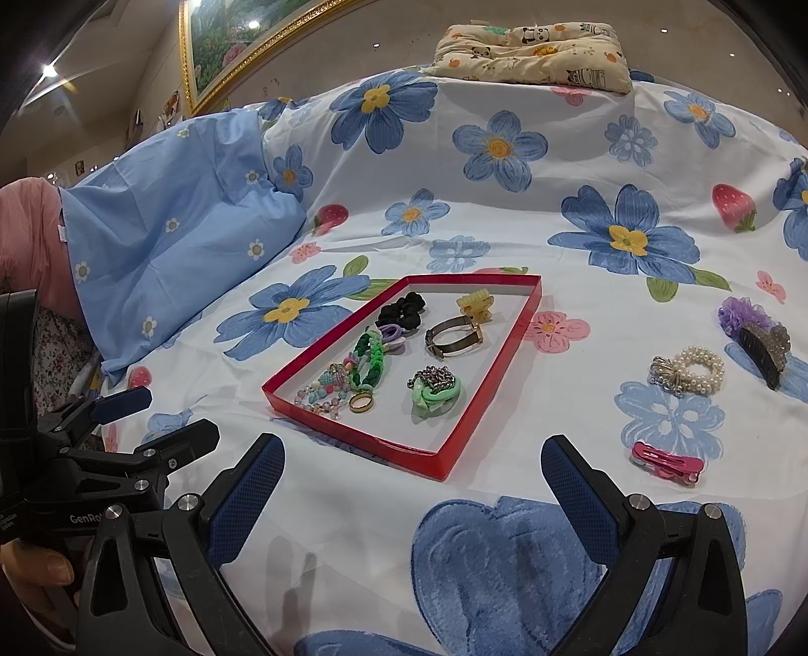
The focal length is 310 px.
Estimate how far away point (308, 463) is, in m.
0.189
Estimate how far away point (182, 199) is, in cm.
62.3
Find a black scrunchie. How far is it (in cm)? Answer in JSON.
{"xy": [402, 313], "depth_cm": 40.1}
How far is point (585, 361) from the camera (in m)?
0.256
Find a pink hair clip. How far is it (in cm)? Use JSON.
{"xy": [660, 468], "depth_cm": 14.5}
